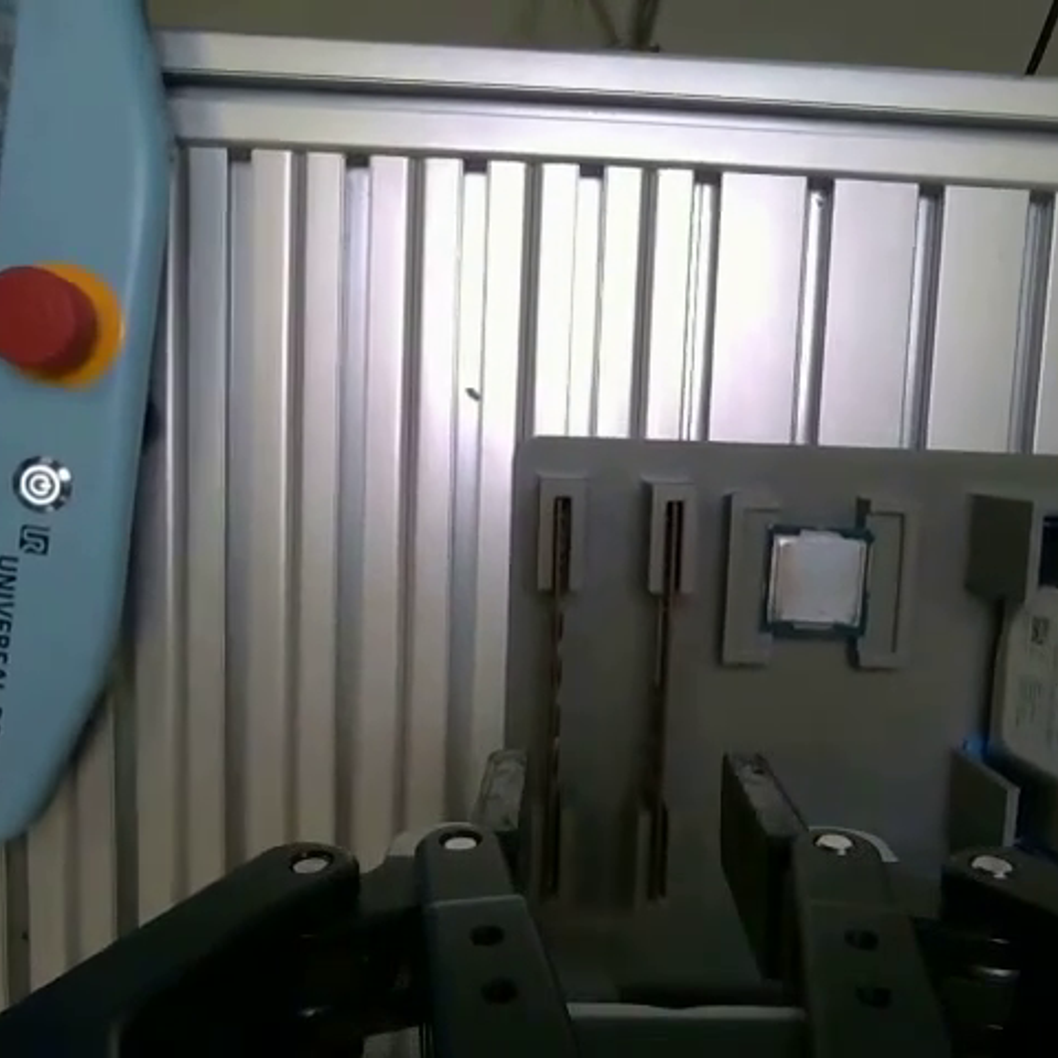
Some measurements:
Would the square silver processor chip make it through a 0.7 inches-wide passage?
No.
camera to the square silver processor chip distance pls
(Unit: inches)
11.5 inches.
